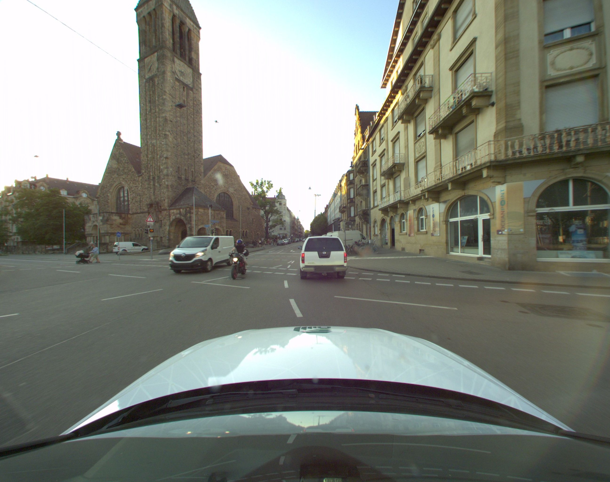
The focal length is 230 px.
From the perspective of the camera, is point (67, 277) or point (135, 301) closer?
point (135, 301)

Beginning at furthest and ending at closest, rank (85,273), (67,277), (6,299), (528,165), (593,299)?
(85,273)
(67,277)
(528,165)
(6,299)
(593,299)

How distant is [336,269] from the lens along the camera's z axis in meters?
8.33

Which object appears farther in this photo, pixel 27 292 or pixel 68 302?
pixel 27 292

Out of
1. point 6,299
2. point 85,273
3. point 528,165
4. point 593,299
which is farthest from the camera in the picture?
point 85,273

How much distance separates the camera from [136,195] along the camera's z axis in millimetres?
39934

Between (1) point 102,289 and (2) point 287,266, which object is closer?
(1) point 102,289

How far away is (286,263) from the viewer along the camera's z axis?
641 inches

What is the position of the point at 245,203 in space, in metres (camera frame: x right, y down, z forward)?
(-15.69, -8.73, 55.79)

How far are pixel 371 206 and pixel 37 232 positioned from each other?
58279 mm

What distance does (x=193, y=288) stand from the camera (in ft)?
24.9

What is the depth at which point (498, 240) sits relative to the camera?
10.5m

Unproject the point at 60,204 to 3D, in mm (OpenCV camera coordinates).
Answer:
(-47067, -6564, 43157)

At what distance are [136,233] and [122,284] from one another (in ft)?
130

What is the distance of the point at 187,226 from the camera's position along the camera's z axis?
1360 inches

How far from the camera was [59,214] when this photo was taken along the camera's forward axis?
139 ft

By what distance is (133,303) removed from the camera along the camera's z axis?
5984 mm

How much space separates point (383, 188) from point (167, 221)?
33118mm

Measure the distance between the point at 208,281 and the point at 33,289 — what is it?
5.81 metres

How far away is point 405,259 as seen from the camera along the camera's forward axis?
15.2 meters

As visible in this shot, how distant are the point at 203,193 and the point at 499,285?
47.2 m

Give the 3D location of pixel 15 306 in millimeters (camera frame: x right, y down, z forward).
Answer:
(-7645, 1710, 5942)

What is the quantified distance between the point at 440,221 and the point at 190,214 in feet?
108
